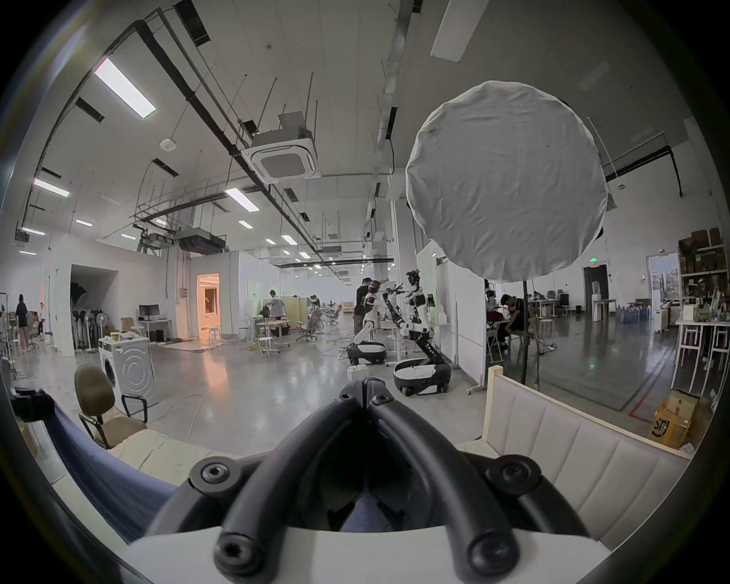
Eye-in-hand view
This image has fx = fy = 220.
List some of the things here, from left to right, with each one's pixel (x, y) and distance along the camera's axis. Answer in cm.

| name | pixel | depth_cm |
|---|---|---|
| ceiling air conditioner | [199, 241] | 539.5 |
| white stool | [215, 338] | 548.5 |
| white stool | [266, 344] | 497.1 |
| ceiling air conditioner | [289, 152] | 249.8 |
| black and white robot | [361, 347] | 389.5 |

